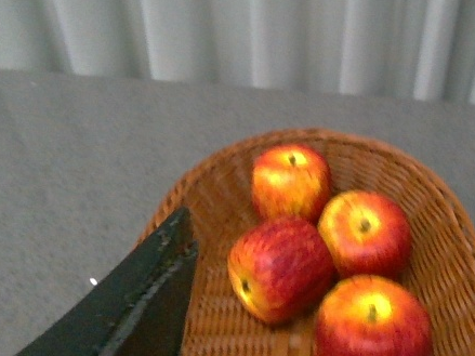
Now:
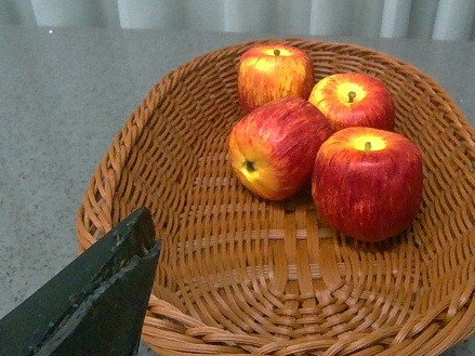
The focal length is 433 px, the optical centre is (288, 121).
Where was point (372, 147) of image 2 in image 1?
[377, 314]
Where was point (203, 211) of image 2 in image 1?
[206, 345]
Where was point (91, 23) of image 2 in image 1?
[124, 71]
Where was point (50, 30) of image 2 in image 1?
[85, 81]
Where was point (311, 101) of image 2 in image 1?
[320, 227]
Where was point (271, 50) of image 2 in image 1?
[286, 155]
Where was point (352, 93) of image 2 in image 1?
[365, 223]
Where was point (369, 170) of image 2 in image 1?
[369, 354]
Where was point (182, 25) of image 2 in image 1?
[211, 77]
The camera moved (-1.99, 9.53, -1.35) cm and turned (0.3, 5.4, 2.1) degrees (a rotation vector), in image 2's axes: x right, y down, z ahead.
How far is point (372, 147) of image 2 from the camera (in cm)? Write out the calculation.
Same point in image 1: (377, 314)
Lens distortion: small
Corrected for the turn = (377, 314) rotated by (-0.3, -5.4, -2.1) degrees = (342, 311)
Disparity in y = 311 - 147 = 164 px
Pixels from centre = 311 - 121 = 190 px
Depth = (focal length × move down - pixels from centre × move ahead) / disparity = (433 × 9.53 - 190 × (-1.35)) / 164 = (4126.49 - (-256.5)) / 164 = 4382.99 / 164 = 26.7 cm
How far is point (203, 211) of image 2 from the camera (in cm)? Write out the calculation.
Same point in image 1: (206, 345)
Lens distortion: small
Corrected for the turn = (206, 345) rotated by (-0.3, -5.4, -2.1) degrees = (171, 357)
Disparity in y = 357 - 211 = 146 px
Pixels from centre = 357 - 121 = 236 px
Depth = (focal length × move down - pixels from centre × move ahead) / disparity = (433 × 9.53 - 236 × (-1.35)) / 146 = (4126.49 - (-318.6)) / 146 = 4445.09 / 146 = 30.4 cm
